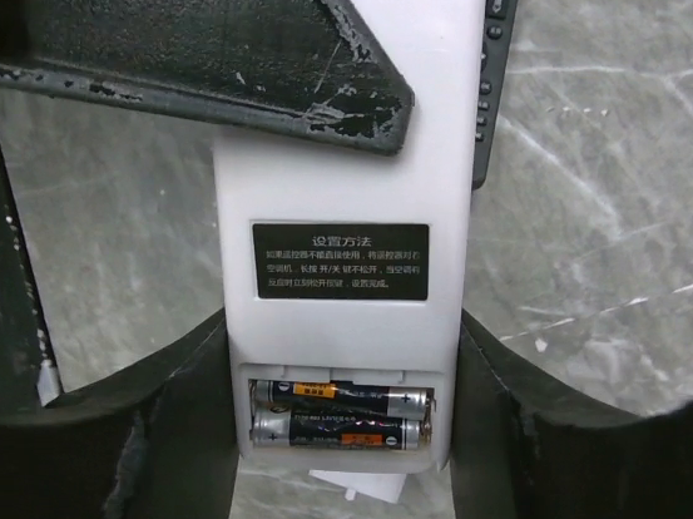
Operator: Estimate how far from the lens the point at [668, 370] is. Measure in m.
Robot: 0.254m, roughly.
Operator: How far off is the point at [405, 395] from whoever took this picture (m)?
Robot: The depth is 0.114m.
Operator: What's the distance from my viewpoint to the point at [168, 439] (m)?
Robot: Estimated at 0.083m.
